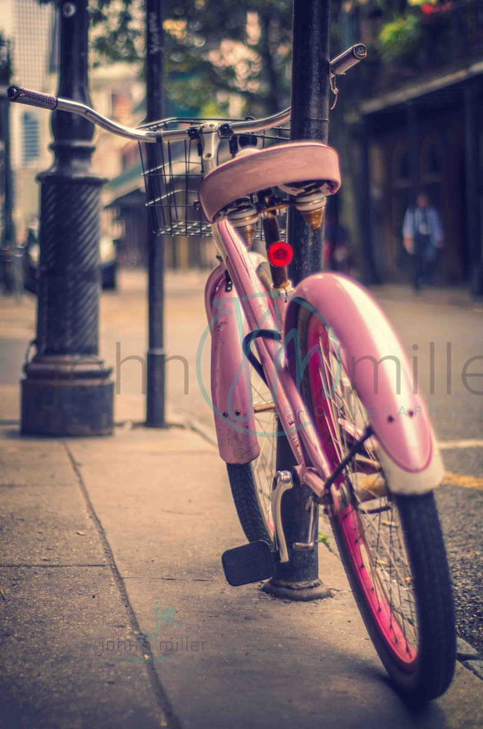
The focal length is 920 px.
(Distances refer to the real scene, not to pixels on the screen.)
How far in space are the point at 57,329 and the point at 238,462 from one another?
269 centimetres

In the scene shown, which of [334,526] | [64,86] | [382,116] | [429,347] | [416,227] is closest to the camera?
[334,526]

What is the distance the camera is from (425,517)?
1.91 metres

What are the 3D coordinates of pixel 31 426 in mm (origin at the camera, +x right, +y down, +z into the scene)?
(-1223, 364, 5367)

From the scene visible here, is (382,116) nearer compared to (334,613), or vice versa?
(334,613)

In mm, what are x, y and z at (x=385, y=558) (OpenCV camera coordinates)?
(424, 573, 2711)

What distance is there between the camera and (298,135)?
2861mm

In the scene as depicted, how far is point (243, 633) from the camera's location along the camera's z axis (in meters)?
2.60

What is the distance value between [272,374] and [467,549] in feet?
5.09

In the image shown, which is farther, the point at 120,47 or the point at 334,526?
the point at 120,47

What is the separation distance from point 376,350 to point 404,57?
17.3m

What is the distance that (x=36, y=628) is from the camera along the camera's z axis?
2.60 metres

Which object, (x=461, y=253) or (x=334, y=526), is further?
(x=461, y=253)

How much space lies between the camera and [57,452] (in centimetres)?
494

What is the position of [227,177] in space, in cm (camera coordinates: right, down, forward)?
(-4, -49, 244)

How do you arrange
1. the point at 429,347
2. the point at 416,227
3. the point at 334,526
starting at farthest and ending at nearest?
the point at 416,227, the point at 429,347, the point at 334,526

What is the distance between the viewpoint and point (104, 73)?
229ft

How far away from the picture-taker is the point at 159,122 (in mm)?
3102

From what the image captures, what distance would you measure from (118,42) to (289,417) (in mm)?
22062

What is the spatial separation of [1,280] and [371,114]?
999 cm

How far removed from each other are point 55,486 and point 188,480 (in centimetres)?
64

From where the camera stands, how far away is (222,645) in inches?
99.0

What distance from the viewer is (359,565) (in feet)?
7.78
